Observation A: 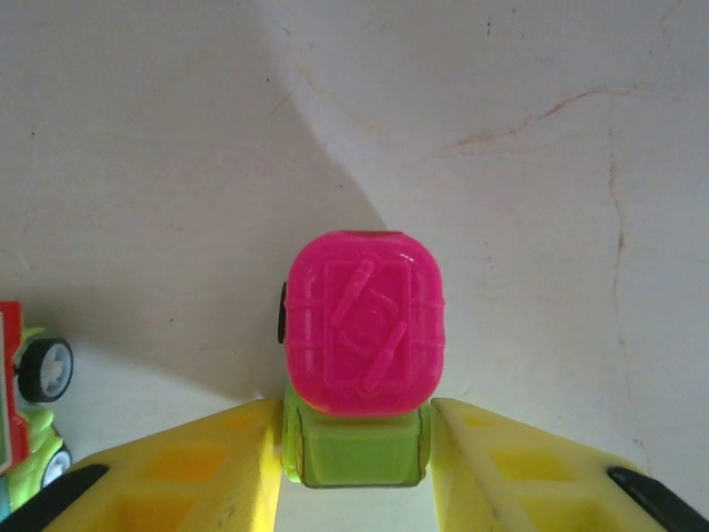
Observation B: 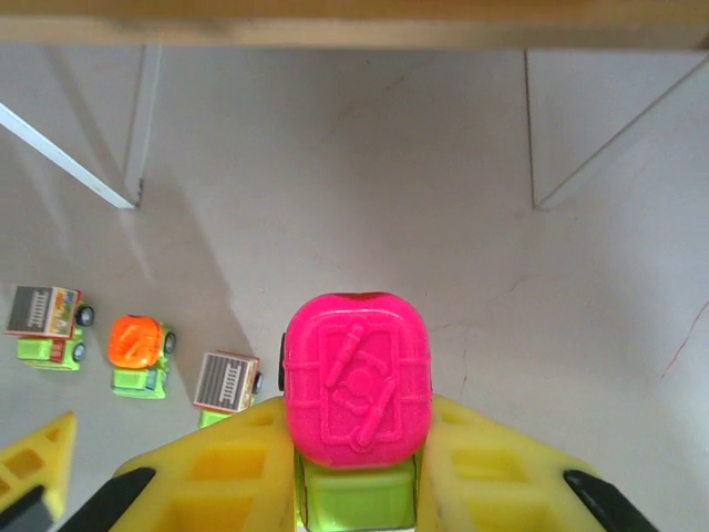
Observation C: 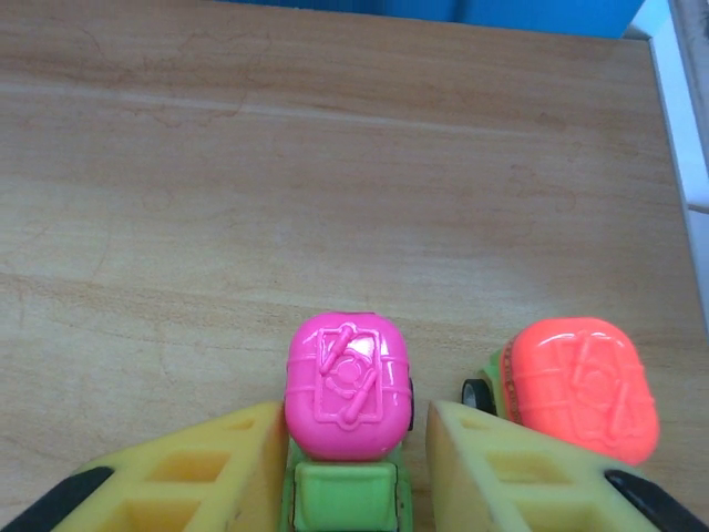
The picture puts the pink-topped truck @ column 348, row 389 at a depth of 8.3 cm.
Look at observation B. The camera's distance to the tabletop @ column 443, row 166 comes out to 30.1 cm.
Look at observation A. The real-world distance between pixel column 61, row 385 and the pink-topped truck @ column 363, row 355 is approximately 7.0 cm.
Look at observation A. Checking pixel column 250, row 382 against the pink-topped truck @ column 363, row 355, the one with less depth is the pink-topped truck @ column 363, row 355.
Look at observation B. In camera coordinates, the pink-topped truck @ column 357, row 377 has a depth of 6.8 cm.
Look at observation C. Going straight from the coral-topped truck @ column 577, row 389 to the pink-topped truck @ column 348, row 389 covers 4.4 cm.
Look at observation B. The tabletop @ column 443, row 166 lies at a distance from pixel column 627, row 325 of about 15.7 cm.
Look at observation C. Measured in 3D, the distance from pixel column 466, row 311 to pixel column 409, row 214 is 3.5 cm.
